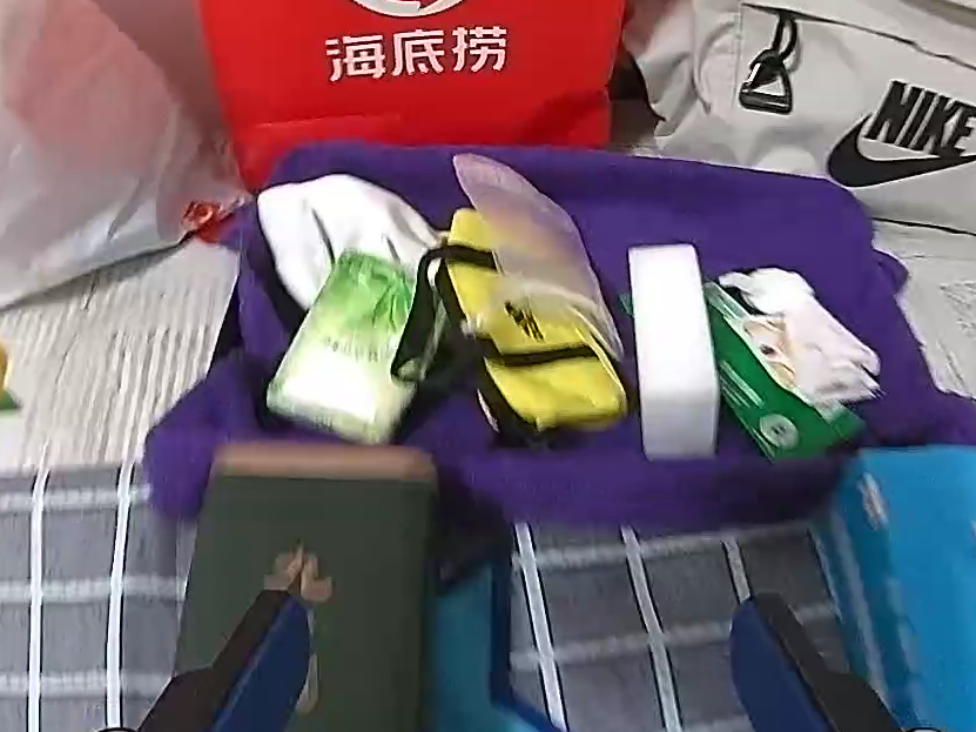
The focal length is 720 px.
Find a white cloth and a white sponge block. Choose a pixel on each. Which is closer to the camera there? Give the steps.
White cloth: at (334, 223), depth ≈ 31.8 cm
White sponge block: at (674, 353), depth ≈ 27.9 cm
Comparison: 27.9 < 31.8
Closer to the camera: white sponge block
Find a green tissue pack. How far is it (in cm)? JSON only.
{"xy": [345, 353], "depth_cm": 29.1}
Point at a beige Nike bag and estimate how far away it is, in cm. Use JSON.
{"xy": [862, 94], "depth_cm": 37.1}
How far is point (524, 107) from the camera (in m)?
0.386
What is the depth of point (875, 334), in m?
0.346
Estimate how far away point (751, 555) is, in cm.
29.1
